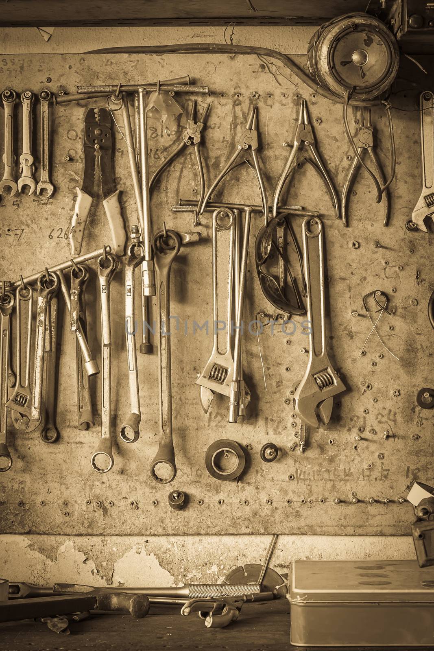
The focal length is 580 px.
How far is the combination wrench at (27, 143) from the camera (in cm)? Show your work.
Edge pixels: (28, 90), (28, 195)
Real size across the view ≈ 39.8 cm
Apparent size = 195 − 90 = 105 px
Distance = focal length × real size ÷ apparent size = 580 × 39.8 ÷ 105 = 219.8 cm
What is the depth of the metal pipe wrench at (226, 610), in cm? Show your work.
Edge pixels: (182, 606), (274, 598)
Real size across the view ≈ 29.1 cm
Apparent size = √((274 − 182)² + (606 − 598)²) = 92 px
Distance = focal length × real size ÷ apparent size = 580 × 29.1 ÷ 92 = 183.5 cm
